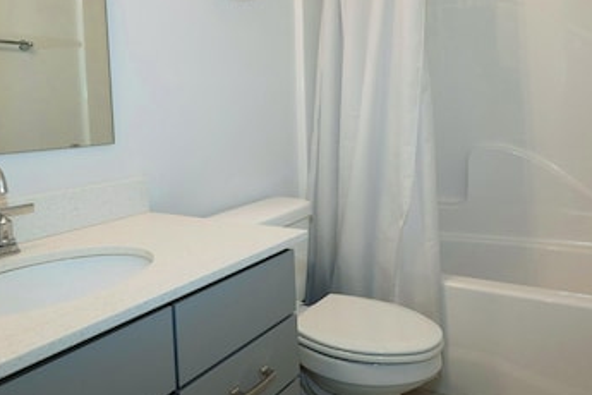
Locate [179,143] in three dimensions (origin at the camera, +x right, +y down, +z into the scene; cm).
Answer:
(-36, -18, 152)

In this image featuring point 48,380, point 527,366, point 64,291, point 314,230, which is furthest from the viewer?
point 314,230

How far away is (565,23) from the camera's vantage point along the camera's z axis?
2.16 metres

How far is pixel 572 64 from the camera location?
2.17 m

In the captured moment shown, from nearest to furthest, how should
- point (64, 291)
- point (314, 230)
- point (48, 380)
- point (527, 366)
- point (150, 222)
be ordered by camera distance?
point (48, 380) → point (64, 291) → point (150, 222) → point (527, 366) → point (314, 230)

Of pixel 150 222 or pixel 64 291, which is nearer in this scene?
pixel 64 291

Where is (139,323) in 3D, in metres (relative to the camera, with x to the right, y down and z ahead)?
(-0.24, 0.19, 0.79)

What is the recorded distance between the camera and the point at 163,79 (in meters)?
1.44

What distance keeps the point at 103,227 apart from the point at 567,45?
84.7 inches

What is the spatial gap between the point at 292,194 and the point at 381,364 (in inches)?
33.7

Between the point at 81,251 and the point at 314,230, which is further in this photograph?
the point at 314,230

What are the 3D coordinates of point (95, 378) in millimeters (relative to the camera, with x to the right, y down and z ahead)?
(-281, 250, 733)

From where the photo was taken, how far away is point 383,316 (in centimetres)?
155

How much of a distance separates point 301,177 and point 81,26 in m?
1.07

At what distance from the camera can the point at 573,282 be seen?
2277 millimetres

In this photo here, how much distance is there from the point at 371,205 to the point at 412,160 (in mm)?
264

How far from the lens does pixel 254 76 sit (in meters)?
1.78

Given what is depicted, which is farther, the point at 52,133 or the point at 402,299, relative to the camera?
the point at 402,299

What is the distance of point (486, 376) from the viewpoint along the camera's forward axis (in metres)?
1.80

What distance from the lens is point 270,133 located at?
1888mm

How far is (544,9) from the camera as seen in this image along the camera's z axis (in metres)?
2.19

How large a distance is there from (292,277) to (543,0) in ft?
6.48

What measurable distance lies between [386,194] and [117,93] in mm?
1020
